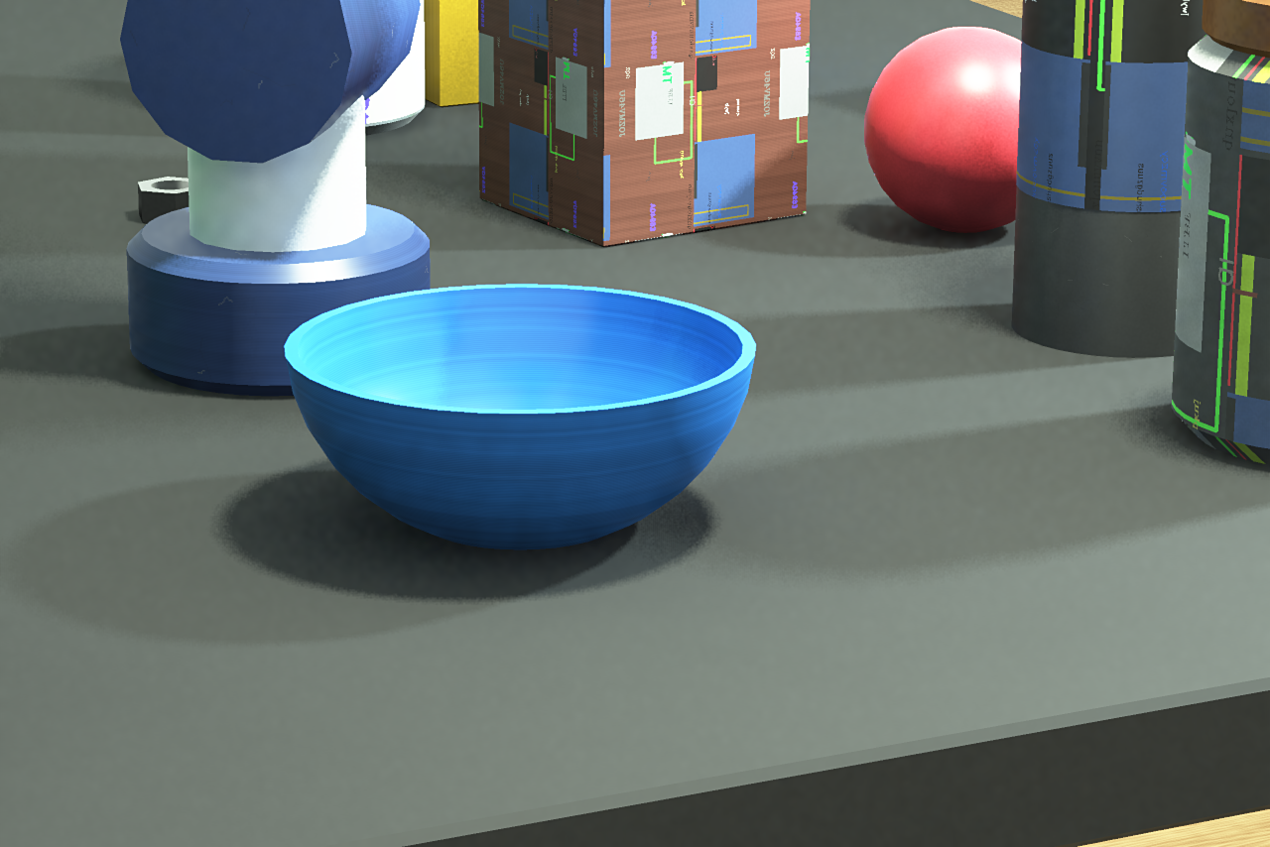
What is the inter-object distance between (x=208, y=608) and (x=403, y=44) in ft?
0.76

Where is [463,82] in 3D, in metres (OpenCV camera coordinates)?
(-0.058, -0.116, 1.333)

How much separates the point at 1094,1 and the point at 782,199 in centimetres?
18.6

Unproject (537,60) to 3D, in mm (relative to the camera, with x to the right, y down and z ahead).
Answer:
(-29, -108, 1164)

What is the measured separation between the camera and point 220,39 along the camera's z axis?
98.1 cm

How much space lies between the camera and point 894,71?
115.3 centimetres

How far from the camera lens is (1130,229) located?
3.386 ft

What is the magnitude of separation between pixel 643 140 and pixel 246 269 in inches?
7.50

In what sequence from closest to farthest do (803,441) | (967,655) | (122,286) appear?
(967,655) < (803,441) < (122,286)

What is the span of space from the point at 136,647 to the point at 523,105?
38.4cm

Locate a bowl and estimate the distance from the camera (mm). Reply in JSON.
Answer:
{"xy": [520, 366], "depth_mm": 948}

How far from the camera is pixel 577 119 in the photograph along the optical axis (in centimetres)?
115.1

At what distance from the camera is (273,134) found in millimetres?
985

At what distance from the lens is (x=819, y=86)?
136.8cm

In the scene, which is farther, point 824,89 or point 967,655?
point 824,89

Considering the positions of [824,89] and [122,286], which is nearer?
[122,286]

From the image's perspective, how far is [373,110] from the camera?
1286 millimetres

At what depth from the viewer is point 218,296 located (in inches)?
39.13
